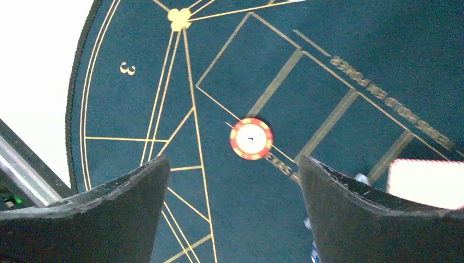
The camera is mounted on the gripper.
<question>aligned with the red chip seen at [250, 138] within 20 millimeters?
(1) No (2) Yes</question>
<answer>(1) No</answer>
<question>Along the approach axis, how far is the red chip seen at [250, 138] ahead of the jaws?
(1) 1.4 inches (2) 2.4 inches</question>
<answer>(2) 2.4 inches</answer>
